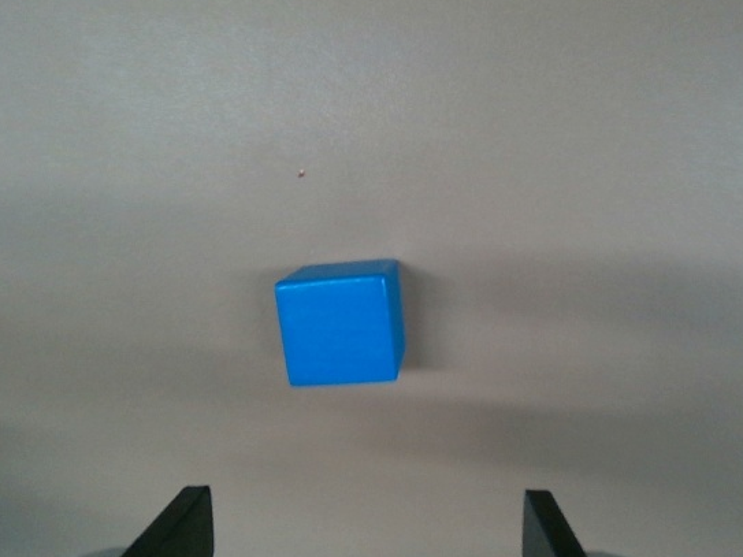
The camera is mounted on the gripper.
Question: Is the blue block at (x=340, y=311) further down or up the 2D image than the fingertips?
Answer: up

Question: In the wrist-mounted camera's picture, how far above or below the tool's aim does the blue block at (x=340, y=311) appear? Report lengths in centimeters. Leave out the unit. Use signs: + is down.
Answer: -5.1

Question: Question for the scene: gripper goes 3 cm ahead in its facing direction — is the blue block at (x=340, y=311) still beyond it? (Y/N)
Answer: Y

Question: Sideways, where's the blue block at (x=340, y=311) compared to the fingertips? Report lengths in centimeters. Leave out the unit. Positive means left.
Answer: 1.8

